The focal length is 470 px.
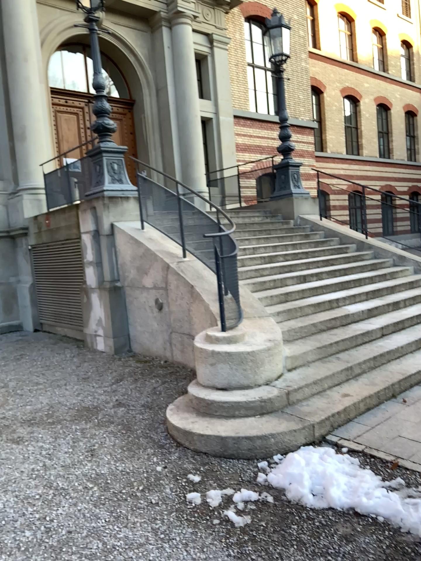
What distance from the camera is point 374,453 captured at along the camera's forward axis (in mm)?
3260

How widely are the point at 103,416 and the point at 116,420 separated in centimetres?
18

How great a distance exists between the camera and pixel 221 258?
4230 mm

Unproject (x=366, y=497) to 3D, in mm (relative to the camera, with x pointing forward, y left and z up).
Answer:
(2738, -917, -1307)

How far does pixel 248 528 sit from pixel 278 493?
0.37 m

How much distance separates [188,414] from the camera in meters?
3.82

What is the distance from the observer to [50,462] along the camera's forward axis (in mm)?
3436

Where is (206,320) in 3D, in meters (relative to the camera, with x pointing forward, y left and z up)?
(4.93, 0.04, -0.48)

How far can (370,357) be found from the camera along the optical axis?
472 cm

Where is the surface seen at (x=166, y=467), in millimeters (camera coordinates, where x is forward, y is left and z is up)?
(3301, 303, -1359)

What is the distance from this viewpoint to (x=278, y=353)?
4.30 metres

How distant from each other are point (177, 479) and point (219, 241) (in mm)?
2038

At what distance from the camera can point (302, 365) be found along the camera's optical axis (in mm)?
4367

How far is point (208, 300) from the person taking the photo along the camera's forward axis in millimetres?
4926

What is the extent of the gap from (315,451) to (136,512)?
1297 millimetres

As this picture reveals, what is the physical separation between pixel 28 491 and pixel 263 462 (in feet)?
5.19

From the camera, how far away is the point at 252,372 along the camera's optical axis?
4016 millimetres
